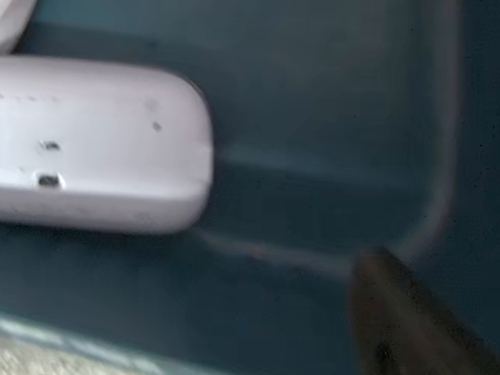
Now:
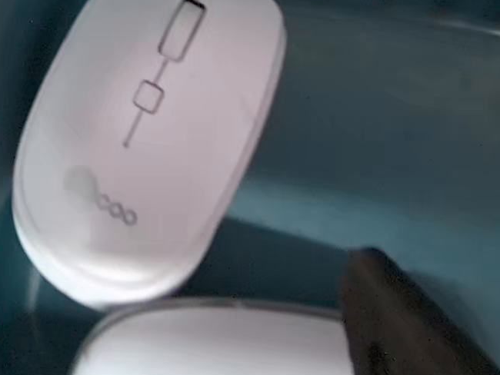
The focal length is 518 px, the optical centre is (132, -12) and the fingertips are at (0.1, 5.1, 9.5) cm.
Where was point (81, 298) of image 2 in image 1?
out of view
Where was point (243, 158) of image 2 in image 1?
out of view
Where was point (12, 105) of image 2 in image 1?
out of view
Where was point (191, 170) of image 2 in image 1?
out of view
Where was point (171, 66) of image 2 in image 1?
out of view
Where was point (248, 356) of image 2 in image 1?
[20, 73]
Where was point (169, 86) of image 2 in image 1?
out of view
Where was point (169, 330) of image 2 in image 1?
out of view
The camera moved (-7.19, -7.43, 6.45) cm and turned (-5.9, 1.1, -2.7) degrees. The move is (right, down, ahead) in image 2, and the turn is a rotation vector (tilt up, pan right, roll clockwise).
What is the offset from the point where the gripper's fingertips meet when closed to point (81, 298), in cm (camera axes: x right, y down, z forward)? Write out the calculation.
Same point in image 1: out of view, so can't triangulate
Estimated depth ≈ 13.3 cm
Right of the camera ≈ -1.3 cm
Down from the camera ≈ 7.4 cm
From the fingertips = (right, down, depth) − fingertips = (-1.3, 7.4, 13.3) − (0.1, 5.1, 9.5) = (-1.4, 2.3, 3.8) cm
Between the fingers? no
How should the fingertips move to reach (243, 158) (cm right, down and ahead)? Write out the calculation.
Same point in image 1: out of view, so can't triangulate
Estimated depth ≈ 13.4 cm
Right of the camera ≈ 2.9 cm
Down from the camera ≈ 4.1 cm
From the fingertips = (right, down, depth) − fingertips = (2.9, 4.1, 13.4) − (0.1, 5.1, 9.5) = (2.8, -1.0, 3.9) cm
Between the fingers? no
